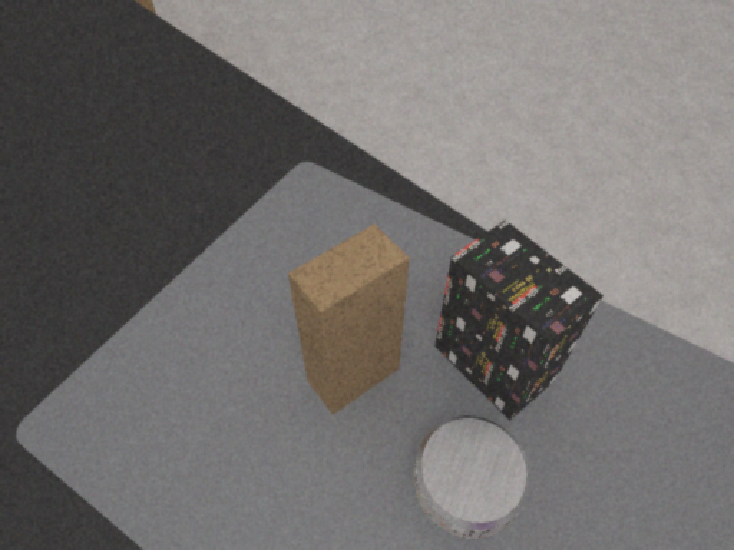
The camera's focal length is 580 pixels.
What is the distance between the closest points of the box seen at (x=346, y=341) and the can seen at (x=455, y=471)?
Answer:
Roughly 7 cm.
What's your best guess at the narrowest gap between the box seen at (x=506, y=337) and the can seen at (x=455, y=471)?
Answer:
Roughly 2 cm.
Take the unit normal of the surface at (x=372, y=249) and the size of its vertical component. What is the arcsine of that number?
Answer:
Roughly 90°.
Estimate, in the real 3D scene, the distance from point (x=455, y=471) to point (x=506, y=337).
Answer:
Roughly 11 cm.
